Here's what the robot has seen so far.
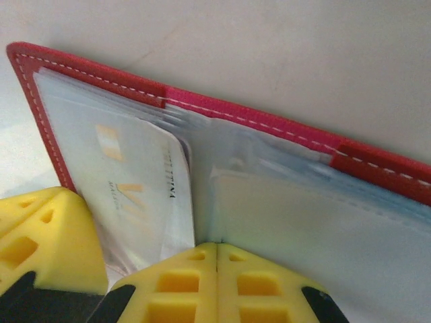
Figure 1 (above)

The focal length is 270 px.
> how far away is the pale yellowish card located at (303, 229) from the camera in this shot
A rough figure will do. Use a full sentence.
From where the picture was taken, the pale yellowish card located at (303, 229) is about 7 cm away.
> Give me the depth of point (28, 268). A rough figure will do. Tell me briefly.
In camera coordinates, point (28, 268) has a depth of 8 cm.
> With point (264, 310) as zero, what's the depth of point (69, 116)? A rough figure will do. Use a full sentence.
The depth offset of point (69, 116) relative to point (264, 310) is 3 cm.
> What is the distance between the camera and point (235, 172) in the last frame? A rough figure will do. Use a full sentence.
Along the camera's viewing axis, point (235, 172) in the last frame is 7 cm out.
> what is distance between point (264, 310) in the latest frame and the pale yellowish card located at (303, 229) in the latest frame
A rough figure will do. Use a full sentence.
Going straight from point (264, 310) in the latest frame to the pale yellowish card located at (303, 229) in the latest frame covers 2 cm.
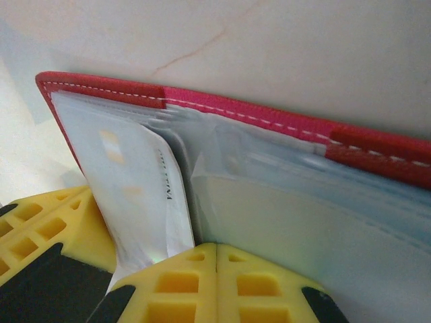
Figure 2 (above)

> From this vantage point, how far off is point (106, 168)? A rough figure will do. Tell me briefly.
The z-distance from the camera to point (106, 168) is 10 cm.
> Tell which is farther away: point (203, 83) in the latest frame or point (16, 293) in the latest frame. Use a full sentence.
Given point (203, 83) in the latest frame and point (16, 293) in the latest frame, the farther one from the lens is point (16, 293) in the latest frame.
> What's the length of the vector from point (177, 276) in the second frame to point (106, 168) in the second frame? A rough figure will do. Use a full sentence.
Measured point to point, point (177, 276) in the second frame and point (106, 168) in the second frame are 5 cm apart.
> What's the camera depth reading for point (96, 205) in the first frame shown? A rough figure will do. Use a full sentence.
The estimated depth of point (96, 205) in the first frame shown from the camera is 11 cm.
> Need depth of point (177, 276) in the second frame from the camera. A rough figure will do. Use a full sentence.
The depth of point (177, 276) in the second frame is 7 cm.
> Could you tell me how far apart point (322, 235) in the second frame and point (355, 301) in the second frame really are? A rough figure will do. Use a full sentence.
In the real scene, point (322, 235) in the second frame and point (355, 301) in the second frame are separated by 2 cm, point to point.
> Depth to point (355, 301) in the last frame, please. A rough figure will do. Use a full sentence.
The depth of point (355, 301) in the last frame is 7 cm.
